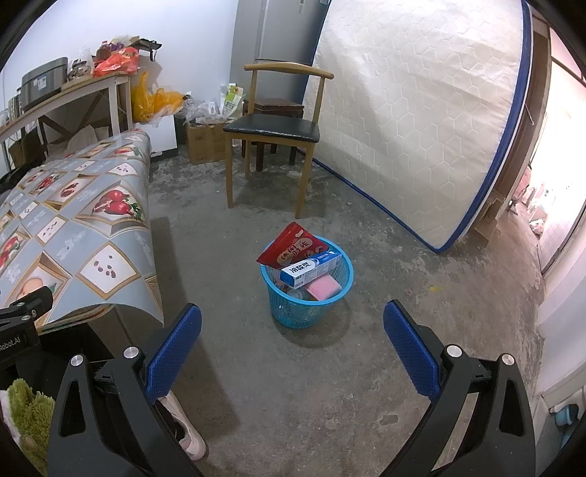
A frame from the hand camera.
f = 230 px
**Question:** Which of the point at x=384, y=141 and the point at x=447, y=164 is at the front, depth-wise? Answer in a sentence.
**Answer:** Between the point at x=384, y=141 and the point at x=447, y=164, the one more in the foreground is the point at x=447, y=164.

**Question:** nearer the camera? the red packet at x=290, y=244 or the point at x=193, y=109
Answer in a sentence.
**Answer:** Looking at the red packet at x=290, y=244 and the point at x=193, y=109, what sits nearer the lens is the red packet at x=290, y=244.

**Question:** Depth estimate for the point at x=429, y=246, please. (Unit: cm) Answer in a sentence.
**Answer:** Along the camera's viewing axis, the point at x=429, y=246 is 109.6 cm out.

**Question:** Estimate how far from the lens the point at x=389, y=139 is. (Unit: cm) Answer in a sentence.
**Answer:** By my estimate, the point at x=389, y=139 is 112.6 cm from the camera.

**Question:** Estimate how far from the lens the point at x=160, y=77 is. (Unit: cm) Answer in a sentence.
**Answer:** The camera is separated from the point at x=160, y=77 by 142.4 cm.

